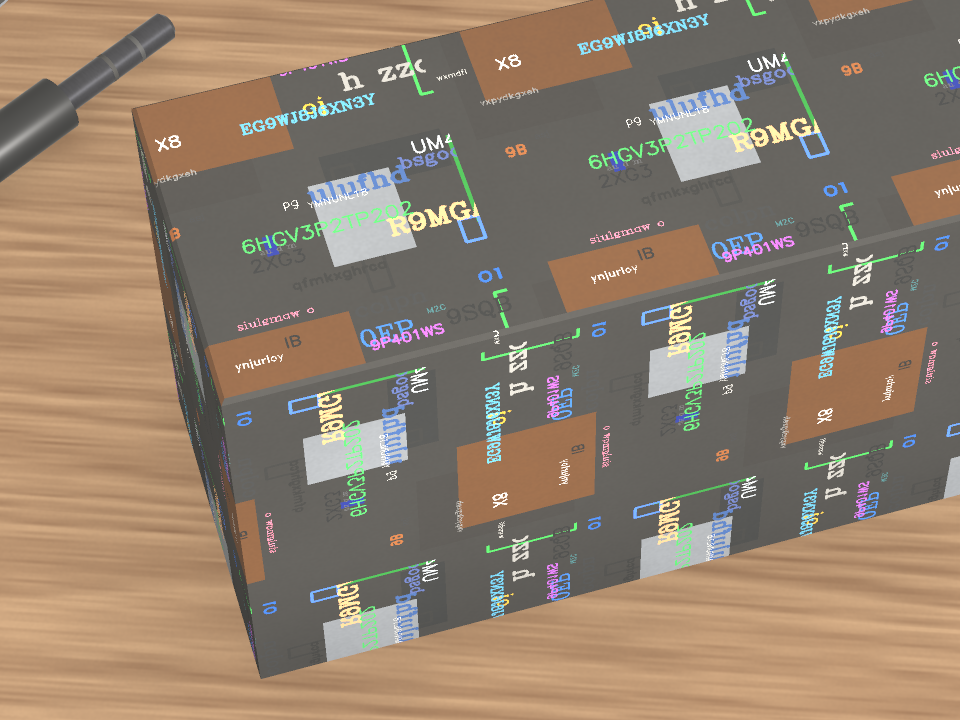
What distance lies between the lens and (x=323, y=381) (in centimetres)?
53.7

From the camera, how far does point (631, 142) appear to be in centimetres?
56.3

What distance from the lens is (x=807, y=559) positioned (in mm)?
622

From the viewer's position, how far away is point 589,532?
0.600m

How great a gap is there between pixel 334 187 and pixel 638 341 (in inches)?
2.27

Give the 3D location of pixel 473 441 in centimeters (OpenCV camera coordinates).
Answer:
(-0.1, 1.4, 56.4)

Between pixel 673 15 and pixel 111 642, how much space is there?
157 millimetres

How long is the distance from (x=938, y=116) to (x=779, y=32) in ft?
0.107

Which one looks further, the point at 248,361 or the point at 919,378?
the point at 919,378

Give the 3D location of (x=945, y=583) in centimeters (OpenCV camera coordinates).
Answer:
(8.7, 4.2, 61.8)

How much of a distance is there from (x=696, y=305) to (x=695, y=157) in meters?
0.027

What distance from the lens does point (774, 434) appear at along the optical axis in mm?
591

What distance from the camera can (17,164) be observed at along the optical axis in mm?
672

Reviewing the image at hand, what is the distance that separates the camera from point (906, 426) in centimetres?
60.2

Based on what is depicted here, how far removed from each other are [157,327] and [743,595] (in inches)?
5.11

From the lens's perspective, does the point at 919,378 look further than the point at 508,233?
Yes

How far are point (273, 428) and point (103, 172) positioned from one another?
149 millimetres

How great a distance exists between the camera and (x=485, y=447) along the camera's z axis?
1.860 feet

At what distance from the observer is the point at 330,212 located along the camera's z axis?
0.555m

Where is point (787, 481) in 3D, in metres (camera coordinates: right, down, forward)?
(0.057, 0.022, 0.606)
